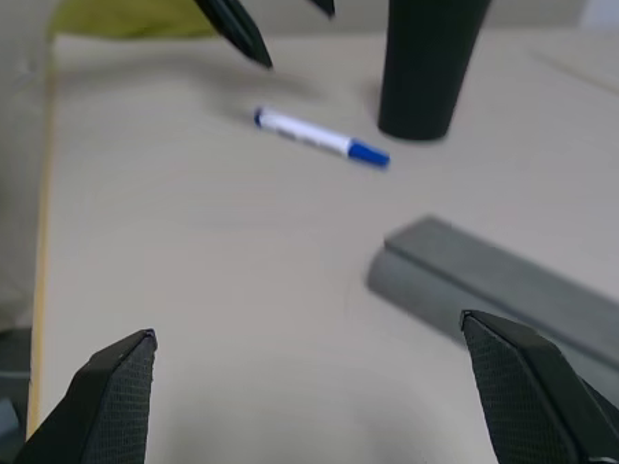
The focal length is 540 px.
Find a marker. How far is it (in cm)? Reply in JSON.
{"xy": [268, 120], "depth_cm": 43.3}
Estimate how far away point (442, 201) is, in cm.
37.0
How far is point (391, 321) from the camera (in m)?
0.277
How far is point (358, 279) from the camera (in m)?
0.302
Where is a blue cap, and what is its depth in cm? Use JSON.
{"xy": [360, 151], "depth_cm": 40.0}
